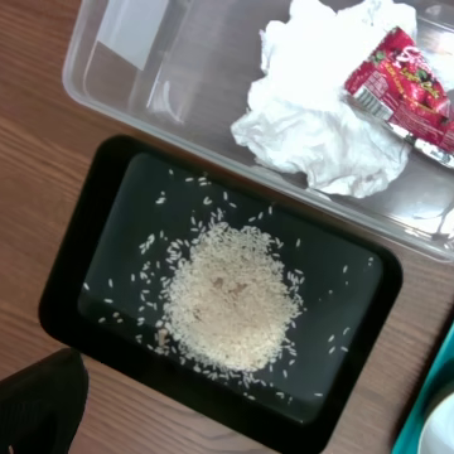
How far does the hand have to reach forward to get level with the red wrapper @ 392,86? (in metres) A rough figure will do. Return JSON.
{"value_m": 0.26}
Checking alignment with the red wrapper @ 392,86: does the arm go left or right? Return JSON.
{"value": "right"}
